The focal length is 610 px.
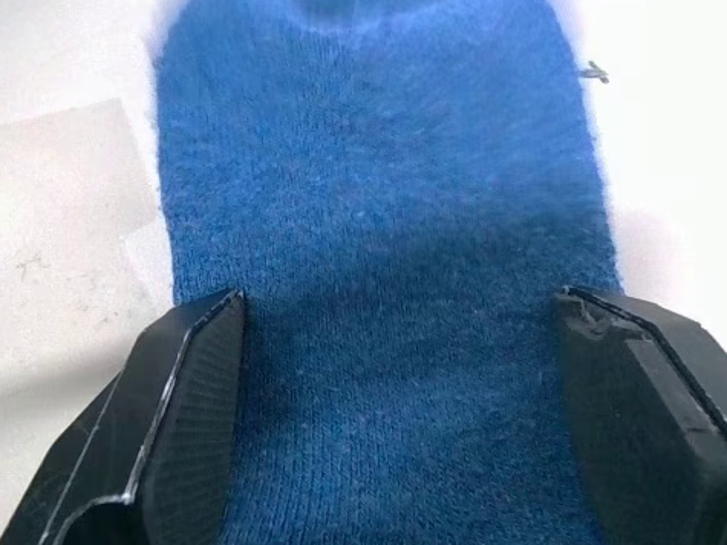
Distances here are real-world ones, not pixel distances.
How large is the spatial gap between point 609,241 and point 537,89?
0.031m

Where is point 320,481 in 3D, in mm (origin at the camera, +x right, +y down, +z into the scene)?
(-6, 31, 90)

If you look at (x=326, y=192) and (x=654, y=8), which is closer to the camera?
(x=326, y=192)

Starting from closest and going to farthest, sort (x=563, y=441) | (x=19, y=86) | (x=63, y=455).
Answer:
1. (x=63, y=455)
2. (x=563, y=441)
3. (x=19, y=86)

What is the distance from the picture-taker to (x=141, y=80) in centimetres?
12.0

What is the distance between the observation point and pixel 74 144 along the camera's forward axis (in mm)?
116

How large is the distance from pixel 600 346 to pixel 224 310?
5.3 cm

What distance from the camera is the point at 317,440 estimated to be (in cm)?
9.3

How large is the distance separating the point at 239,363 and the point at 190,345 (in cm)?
1.9

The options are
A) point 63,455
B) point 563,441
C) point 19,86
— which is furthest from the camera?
point 19,86

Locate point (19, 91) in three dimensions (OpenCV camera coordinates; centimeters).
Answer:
(-7.2, -3.8, 12.1)

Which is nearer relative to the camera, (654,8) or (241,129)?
(241,129)

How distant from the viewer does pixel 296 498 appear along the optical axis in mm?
89

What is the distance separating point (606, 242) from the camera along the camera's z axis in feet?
0.345

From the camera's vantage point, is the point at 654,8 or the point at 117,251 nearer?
the point at 117,251

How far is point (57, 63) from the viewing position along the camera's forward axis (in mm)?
124

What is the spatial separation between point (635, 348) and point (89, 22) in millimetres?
126

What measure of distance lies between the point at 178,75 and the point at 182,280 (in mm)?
42

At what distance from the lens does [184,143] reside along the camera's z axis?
0.362 ft

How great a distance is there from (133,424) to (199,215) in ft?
0.158

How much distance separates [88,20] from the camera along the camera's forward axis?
0.128 meters

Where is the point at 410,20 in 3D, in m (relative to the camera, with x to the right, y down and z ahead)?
(0.009, -0.047, 0.111)

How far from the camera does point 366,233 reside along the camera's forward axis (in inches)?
3.98
